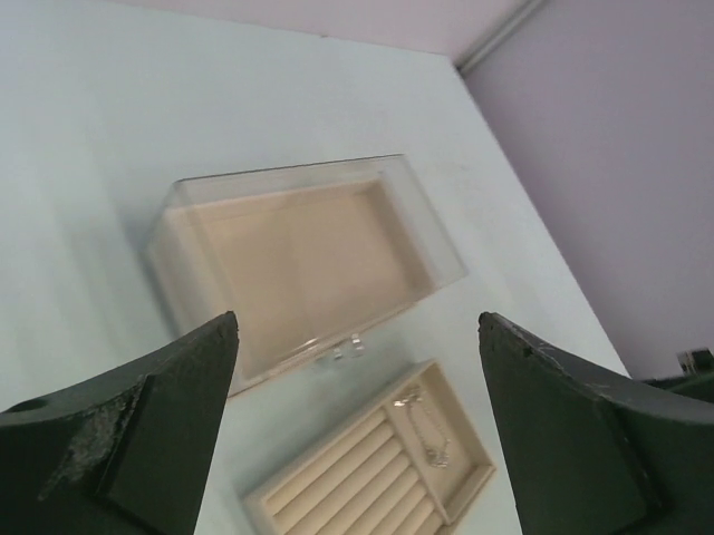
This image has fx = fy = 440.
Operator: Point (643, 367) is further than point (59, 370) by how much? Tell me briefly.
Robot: Just about 21.7 in.
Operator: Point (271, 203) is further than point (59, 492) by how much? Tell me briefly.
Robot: Just about 11.9 in.
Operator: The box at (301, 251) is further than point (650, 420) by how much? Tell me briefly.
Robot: Just about 12.6 in.
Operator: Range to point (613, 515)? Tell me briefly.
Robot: The camera is 2.9 in from point (613, 515).
